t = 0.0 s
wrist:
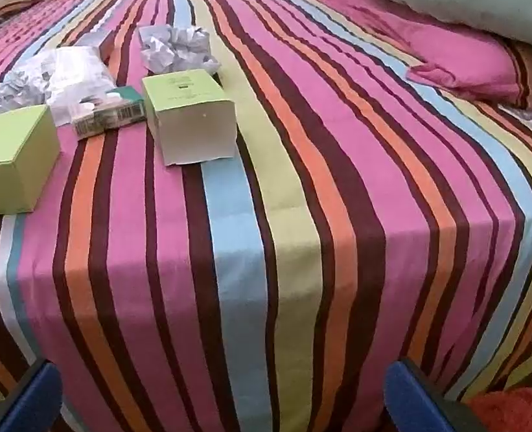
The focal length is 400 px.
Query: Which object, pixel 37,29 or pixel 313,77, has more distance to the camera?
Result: My answer is pixel 37,29.
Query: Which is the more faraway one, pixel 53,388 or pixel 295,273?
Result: pixel 295,273
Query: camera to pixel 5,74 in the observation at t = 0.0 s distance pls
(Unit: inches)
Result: Pixel 5,74 in the observation at t = 0.0 s sits about 19.5 inches away.
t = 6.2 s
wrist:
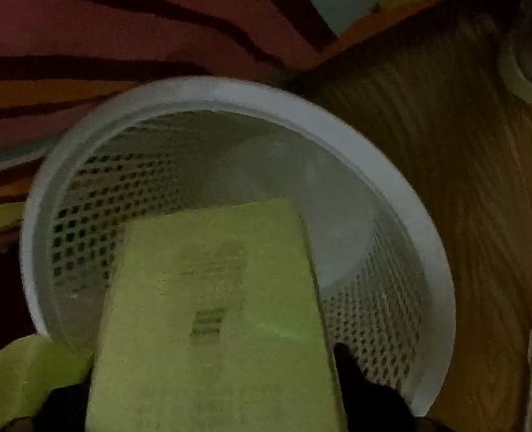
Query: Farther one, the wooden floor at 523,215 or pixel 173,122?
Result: The wooden floor at 523,215 is the more distant one.
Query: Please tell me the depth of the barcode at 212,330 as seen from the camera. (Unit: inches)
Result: Looks like 3.6 inches.
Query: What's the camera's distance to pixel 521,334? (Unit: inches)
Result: I'd say 14.2 inches.
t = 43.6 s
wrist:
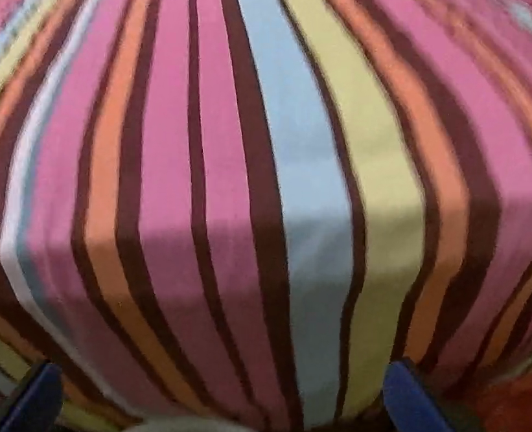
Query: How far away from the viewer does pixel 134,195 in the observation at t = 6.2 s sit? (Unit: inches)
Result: That's 10.9 inches.
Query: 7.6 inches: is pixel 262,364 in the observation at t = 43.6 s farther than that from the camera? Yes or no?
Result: yes
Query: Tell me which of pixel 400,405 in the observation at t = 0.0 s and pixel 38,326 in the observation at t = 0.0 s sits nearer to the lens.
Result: Pixel 400,405 in the observation at t = 0.0 s.
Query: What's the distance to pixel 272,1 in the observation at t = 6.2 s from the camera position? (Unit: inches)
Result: About 5.3 inches.
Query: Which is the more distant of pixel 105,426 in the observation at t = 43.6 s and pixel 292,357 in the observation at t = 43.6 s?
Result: Pixel 105,426 in the observation at t = 43.6 s is the more distant one.
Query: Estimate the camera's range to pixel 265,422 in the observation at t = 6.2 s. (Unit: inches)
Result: Looks like 2.9 inches.
